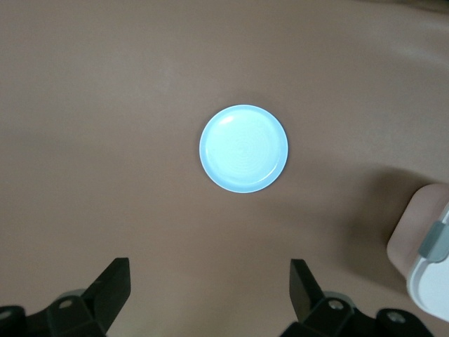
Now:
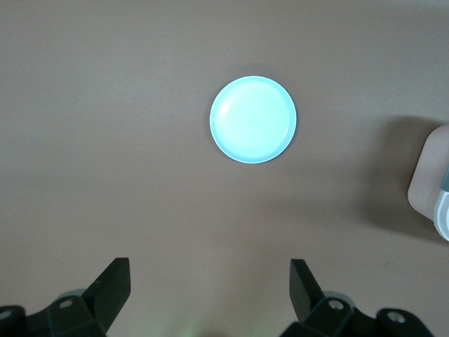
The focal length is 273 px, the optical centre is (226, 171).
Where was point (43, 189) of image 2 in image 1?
[21, 184]
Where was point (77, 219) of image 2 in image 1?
[51, 219]
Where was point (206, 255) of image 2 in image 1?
[178, 275]
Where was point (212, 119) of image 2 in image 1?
[202, 141]
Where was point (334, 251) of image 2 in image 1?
hidden
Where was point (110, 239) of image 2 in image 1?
[82, 245]
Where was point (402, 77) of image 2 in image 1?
[398, 129]
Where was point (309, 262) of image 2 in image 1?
[280, 298]
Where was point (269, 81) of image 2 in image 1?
[266, 112]
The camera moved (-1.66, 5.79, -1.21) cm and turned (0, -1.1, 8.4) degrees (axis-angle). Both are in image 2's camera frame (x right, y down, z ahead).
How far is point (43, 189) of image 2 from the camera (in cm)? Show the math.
Same point in image 1: (21, 184)
Lens distortion: small
Corrected for the turn = (21, 184) rotated by (0, 1.1, -8.4) degrees = (33, 213)
Disparity in y = 213 − 189 = 24 px
Pixels from centre = 213 − 171 = 42 px
Depth = (focal length × move down − pixels from centre × move ahead) / disparity = (273 × 5.79 − 42 × (-1.21)) / 24 = (1580.67 − (-50.82)) / 24 = 1631.49 / 24 = 68.0 cm
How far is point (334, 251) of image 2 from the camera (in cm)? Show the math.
Same point in image 1: hidden, so can't triangulate
Estimated depth ≈ 63.7 cm
